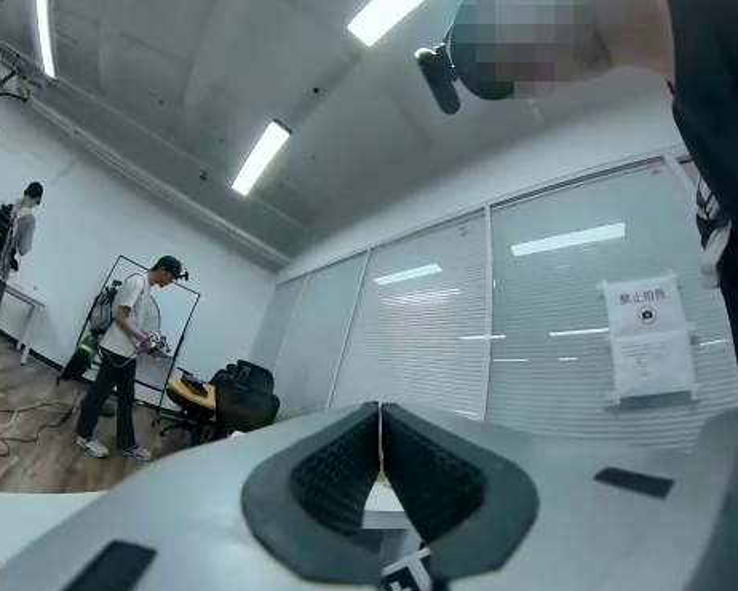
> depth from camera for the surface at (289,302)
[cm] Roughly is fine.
~340 cm
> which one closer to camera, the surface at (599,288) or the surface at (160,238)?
the surface at (599,288)
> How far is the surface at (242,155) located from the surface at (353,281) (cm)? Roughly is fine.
~299 cm
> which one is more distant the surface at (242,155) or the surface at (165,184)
the surface at (242,155)
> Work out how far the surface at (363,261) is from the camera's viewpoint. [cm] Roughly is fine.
~239 cm
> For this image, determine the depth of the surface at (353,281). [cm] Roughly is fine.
~239 cm
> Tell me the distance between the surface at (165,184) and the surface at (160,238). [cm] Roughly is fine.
~84 cm
